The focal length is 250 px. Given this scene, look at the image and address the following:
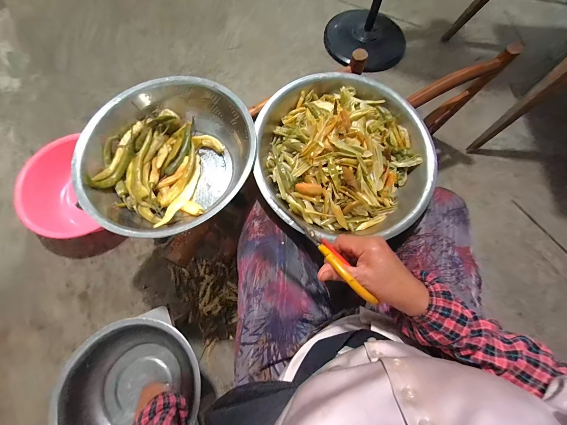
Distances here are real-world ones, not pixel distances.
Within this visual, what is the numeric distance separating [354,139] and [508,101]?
116.0cm

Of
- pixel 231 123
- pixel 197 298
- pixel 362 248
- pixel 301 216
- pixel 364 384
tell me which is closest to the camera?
pixel 364 384

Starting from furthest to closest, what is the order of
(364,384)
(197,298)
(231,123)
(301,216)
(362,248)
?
(197,298) > (231,123) > (301,216) > (362,248) > (364,384)

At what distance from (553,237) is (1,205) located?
2077 millimetres

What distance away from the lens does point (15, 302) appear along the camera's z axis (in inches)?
32.18

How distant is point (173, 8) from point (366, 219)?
1.75 meters

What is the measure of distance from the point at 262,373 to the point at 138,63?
1398 mm

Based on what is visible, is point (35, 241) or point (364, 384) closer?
point (364, 384)

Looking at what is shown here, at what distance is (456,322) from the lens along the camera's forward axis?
29.6 centimetres

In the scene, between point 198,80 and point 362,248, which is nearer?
point 362,248

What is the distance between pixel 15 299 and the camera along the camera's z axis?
81.9 cm

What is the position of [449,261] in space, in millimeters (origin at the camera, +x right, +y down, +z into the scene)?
(297, 87, 450)

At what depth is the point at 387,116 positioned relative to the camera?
526 mm

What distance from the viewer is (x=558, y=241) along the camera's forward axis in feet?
3.23

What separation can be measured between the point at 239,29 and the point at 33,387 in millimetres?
1692

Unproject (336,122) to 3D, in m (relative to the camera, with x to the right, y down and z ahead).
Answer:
(0.103, -0.175, 0.486)

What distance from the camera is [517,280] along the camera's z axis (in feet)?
3.06

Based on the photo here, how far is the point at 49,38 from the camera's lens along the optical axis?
4.046ft

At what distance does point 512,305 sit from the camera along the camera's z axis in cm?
89.0

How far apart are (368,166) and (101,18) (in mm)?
1708

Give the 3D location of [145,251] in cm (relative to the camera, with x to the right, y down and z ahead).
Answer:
(-47.8, 13.5, 87.3)

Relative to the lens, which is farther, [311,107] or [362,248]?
[311,107]

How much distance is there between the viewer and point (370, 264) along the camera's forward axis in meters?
0.31
